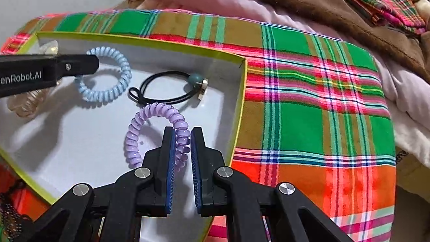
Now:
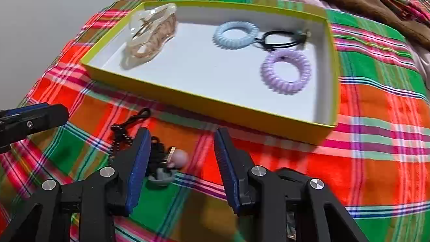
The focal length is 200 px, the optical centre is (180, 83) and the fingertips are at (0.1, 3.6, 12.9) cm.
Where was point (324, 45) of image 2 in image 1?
[237, 96]
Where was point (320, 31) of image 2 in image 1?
[235, 72]
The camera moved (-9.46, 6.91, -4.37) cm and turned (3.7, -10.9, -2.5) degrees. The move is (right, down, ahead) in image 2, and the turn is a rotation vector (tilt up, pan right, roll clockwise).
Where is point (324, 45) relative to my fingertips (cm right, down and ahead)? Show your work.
Same point in image 1: (237, 96)
Lens distortion: too large to triangulate
Depth by eye ≈ 18.2 cm
Right of the camera ≈ 16.4 cm
Down from the camera ≈ -4.3 cm
From the fingertips = (right, down, depth) - fingertips = (16.4, -4.3, 18.2) - (0.1, 3.6, 12.9) = (16.3, -7.9, 5.3) cm
Would closing now pinch that exact spot? no
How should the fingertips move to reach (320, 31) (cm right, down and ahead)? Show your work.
Same point in image 1: (235, 72)
Lens distortion: too large to triangulate
Depth by eye ≈ 19.2 cm
Right of the camera ≈ 16.8 cm
Down from the camera ≈ -6.3 cm
From the fingertips = (right, down, depth) - fingertips = (16.8, -6.3, 19.2) - (0.1, 3.6, 12.9) = (16.7, -9.9, 6.3) cm
Would closing now pinch that exact spot? no
